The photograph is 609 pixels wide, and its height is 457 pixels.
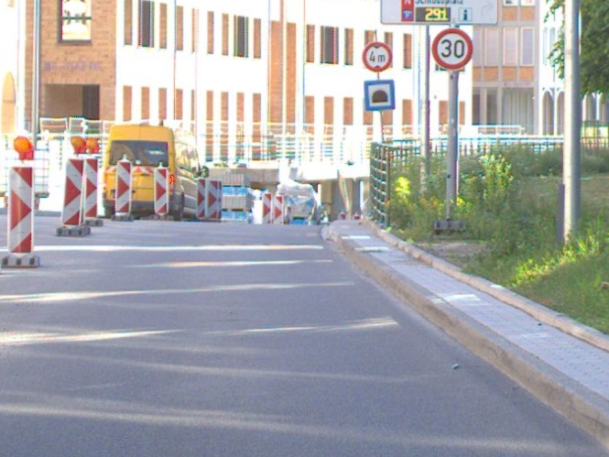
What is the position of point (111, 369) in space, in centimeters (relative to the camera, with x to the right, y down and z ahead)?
(-125, 91, 2035)

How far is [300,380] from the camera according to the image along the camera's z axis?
19.5 m

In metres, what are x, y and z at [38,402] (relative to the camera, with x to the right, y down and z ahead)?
(-1.52, 0.99, 18.04)

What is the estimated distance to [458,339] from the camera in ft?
75.8

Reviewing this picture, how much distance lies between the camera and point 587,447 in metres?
15.1

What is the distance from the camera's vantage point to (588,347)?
19.8m

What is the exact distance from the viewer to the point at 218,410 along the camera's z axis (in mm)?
17392

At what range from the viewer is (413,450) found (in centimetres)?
1510

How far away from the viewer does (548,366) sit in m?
18.9

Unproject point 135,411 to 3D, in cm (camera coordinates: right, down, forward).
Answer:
(-94, 101, 1741)

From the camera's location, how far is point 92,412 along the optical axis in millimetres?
17362

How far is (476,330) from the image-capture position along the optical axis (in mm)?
23896
